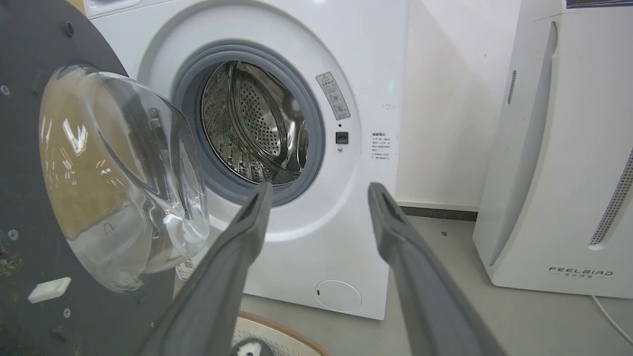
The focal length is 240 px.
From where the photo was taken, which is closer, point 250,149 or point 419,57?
point 419,57

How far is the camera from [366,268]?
524 millimetres

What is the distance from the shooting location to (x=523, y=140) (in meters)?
0.521

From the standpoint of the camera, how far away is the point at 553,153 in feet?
1.550

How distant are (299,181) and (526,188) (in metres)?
0.528

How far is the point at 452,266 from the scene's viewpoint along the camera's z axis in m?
0.752

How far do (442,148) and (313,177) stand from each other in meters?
0.600

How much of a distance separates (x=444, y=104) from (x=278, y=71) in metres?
0.631

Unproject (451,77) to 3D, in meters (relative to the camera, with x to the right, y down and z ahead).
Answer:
(0.431, -0.315, 0.766)

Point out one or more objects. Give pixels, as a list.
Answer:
- clear glass bowl (124,178)

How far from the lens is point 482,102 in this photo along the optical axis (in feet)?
2.527

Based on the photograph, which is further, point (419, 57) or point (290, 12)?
point (419, 57)

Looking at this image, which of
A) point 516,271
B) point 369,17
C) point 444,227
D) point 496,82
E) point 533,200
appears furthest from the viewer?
point 444,227

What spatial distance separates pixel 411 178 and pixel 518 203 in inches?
15.15

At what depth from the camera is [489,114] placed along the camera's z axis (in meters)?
0.777

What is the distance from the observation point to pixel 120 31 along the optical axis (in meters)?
0.443

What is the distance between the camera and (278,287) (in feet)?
2.057

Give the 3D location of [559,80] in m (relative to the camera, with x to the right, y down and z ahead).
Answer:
(0.445, -0.174, 0.424)
